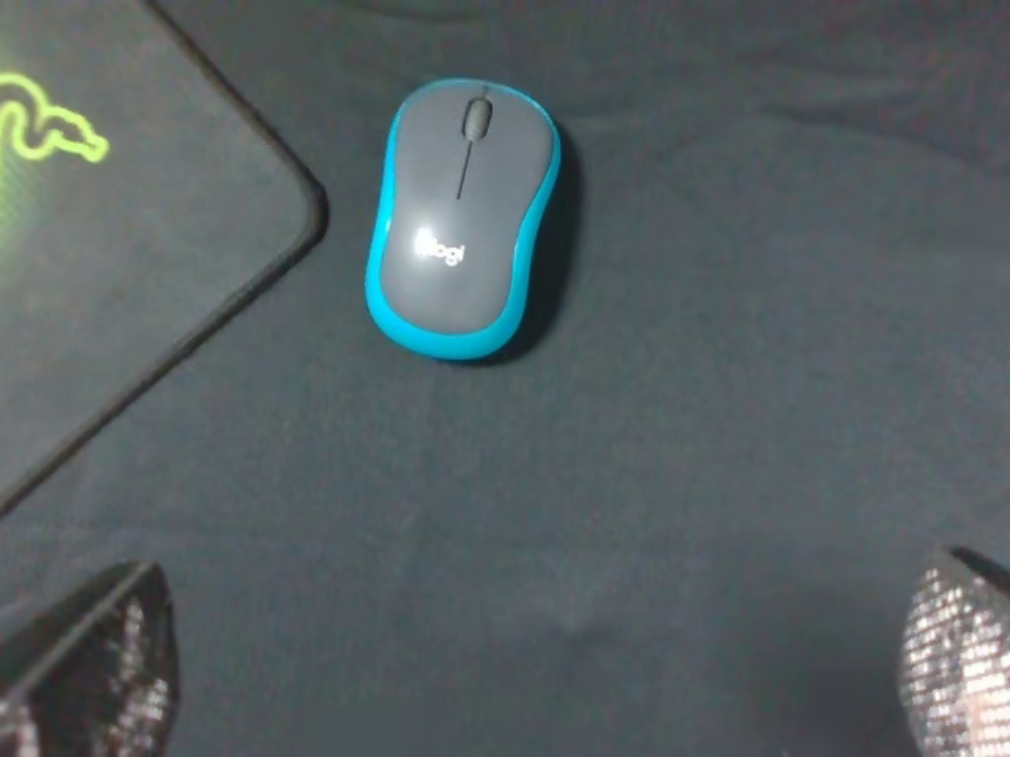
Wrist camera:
Q1. What length does the mouse have?
A1. The length of the mouse is about 9.7 centimetres.

Q2. Set the gripper width for the mouse: how wide is it?
A2. The width of the mouse is 5.3 centimetres.

Q3. What's the distance to the mouse from the camera position?
A3. The mouse sits 30.7 centimetres from the camera.

